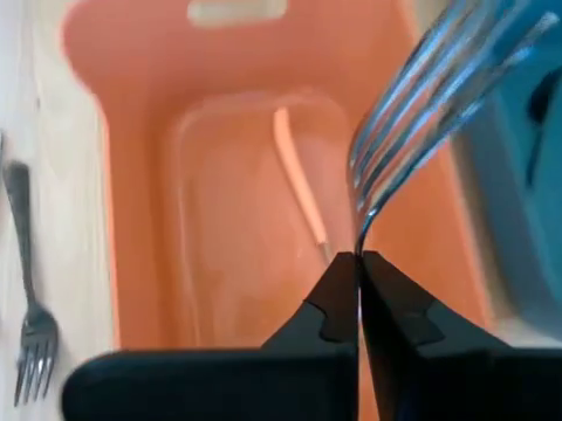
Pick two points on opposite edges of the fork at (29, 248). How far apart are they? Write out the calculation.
Actual size ≈ 16.4 cm
Endpoints: (26, 167), (37, 397)
Apparent size = √((37 - 26)² + (397 - 167)²) = 230 px
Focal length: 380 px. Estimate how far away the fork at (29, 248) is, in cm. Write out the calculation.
Depth = focal length × actual size / apparent size = 380 × 16.4 / 230 = 27.1 cm
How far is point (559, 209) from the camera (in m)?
0.302
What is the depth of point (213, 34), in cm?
23.4
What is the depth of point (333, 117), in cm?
30.6
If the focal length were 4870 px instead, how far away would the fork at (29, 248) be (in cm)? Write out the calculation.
Depth = focal length × actual size / apparent size = 4870 × 16.4 / 230 = 347.3 cm
